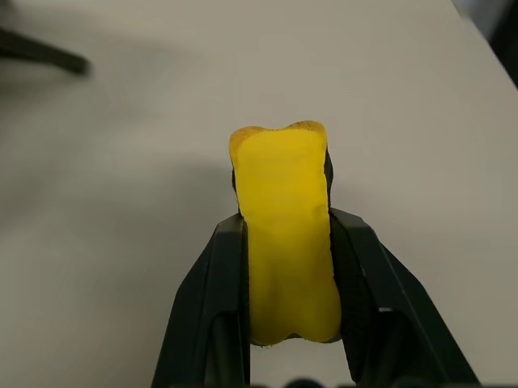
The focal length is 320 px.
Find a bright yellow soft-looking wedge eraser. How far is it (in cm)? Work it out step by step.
Position in the image: (281, 185)
Endpoints: (277, 129), (294, 334)
Span in pixels = √((294 - 277)² + (334 - 129)²) = 206 px
True span ≈ 5.9 cm
Distance = focal length × true span / span in pixels = 320 × 5.9 / 206 = 9.2 cm
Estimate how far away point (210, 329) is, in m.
0.060
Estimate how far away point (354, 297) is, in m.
0.069
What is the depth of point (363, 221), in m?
0.084
